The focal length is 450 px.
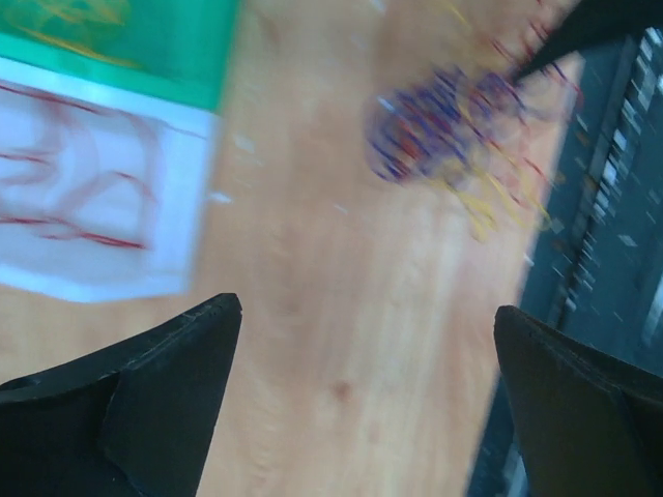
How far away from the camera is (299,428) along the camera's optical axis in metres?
0.359

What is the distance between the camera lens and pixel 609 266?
30.9 centimetres

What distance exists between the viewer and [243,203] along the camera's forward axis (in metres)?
0.321

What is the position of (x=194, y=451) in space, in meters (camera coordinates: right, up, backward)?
(-0.035, -0.052, -0.116)

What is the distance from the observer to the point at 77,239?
309 mm

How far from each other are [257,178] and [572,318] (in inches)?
9.95

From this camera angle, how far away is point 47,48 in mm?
229

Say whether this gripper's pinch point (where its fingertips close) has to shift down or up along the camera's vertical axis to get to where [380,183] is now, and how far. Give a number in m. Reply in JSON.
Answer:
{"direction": "up", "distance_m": 0.065}

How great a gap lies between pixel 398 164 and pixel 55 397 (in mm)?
266

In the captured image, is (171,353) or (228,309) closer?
(171,353)

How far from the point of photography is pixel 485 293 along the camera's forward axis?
12.66 inches

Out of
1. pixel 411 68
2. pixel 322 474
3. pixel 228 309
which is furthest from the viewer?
pixel 322 474

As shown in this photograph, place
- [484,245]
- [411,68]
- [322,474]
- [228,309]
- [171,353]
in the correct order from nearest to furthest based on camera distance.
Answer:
1. [171,353]
2. [228,309]
3. [411,68]
4. [484,245]
5. [322,474]

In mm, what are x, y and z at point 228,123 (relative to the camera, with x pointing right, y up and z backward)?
(-69, 84, -309)

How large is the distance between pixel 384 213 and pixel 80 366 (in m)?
0.245

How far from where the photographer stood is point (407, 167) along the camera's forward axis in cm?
30.5

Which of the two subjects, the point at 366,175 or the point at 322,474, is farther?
the point at 322,474

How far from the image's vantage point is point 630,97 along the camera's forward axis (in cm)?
28.4

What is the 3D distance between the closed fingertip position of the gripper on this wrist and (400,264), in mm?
177

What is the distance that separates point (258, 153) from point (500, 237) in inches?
7.08

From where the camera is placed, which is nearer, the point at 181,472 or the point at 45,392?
the point at 45,392

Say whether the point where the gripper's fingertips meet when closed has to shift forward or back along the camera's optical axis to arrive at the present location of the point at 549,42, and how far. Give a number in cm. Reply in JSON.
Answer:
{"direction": "forward", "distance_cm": 2.0}

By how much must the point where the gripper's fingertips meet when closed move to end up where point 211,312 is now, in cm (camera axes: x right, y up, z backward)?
(-4.5, 0.2, 2.1)

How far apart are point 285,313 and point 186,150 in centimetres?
13.4

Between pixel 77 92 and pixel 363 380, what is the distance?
261 mm

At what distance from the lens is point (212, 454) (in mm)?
370

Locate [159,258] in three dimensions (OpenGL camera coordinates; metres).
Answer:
(-0.107, -0.006, -0.288)
